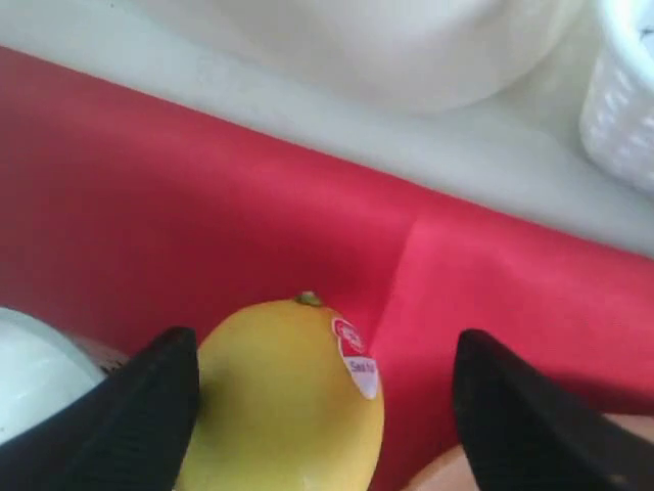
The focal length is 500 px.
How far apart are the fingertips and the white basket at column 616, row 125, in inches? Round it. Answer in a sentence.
The white basket at column 616, row 125 sits 3in from the gripper's fingertips.
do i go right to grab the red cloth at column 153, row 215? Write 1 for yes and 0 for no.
0
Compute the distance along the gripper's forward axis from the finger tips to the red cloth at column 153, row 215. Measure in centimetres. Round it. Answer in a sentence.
The gripper's remaining advance to be level with the red cloth at column 153, row 215 is 7cm.
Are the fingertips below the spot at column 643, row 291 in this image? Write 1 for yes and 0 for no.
1.
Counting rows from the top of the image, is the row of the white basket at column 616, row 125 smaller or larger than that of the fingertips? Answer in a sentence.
The row number is smaller for the white basket at column 616, row 125.
